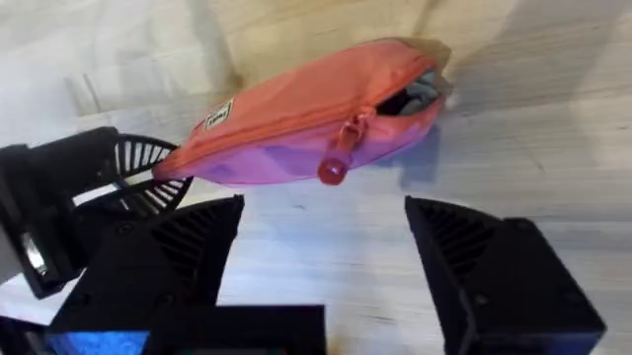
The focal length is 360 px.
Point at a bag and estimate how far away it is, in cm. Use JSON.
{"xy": [348, 108], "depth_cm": 20.7}
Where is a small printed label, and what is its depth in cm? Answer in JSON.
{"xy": [218, 116], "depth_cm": 28.3}
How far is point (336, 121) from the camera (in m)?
0.211
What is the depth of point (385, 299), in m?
0.351
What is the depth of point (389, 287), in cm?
34.4
